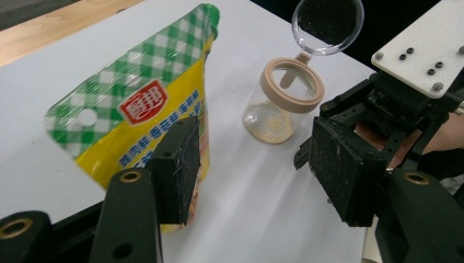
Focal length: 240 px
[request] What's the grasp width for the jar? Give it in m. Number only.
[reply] 0.071
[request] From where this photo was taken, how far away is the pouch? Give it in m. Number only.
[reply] 0.117
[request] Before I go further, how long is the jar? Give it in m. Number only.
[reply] 0.117
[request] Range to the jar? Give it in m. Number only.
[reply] 0.281
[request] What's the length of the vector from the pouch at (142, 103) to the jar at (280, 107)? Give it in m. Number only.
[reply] 0.194
